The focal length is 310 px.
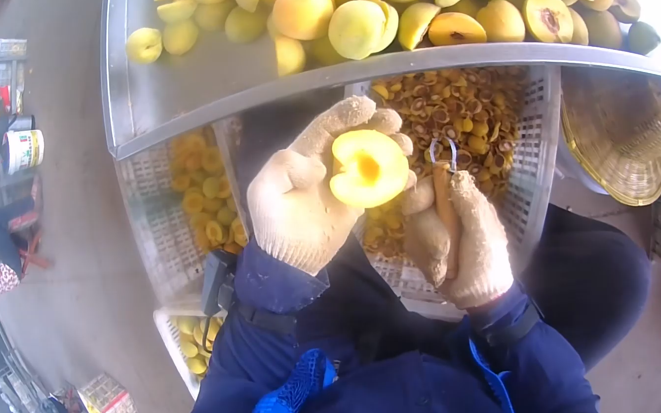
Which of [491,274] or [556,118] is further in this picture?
[556,118]

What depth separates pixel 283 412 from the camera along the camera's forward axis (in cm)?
22.8

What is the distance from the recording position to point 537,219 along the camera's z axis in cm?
41.4

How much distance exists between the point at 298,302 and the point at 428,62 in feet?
0.886

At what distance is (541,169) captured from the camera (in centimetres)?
41.3

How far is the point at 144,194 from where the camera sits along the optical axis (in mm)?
702

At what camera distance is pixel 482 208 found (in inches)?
9.59

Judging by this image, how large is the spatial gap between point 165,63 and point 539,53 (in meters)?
0.536

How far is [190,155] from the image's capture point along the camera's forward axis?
0.790 metres

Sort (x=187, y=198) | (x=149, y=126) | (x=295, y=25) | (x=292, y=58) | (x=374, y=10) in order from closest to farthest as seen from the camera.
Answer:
(x=374, y=10)
(x=295, y=25)
(x=292, y=58)
(x=149, y=126)
(x=187, y=198)

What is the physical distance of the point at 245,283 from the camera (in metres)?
0.263

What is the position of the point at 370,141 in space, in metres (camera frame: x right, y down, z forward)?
(0.034, -0.056, 0.254)

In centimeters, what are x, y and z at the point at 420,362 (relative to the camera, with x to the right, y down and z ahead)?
(9.3, 15.6, 26.9)

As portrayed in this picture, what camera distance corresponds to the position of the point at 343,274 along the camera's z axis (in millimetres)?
473

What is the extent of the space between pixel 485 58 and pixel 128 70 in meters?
0.570

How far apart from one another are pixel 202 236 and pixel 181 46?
0.568 meters

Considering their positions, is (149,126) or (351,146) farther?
(149,126)

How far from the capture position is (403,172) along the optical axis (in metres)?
0.260

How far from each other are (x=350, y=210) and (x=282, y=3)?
0.228m

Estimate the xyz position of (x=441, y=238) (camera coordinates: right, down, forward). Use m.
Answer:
(0.099, 0.028, 0.257)

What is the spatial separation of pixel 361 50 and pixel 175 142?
0.739 m

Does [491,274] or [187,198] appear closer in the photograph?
[491,274]

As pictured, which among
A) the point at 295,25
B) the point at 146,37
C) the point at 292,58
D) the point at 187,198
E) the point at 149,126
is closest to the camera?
the point at 295,25
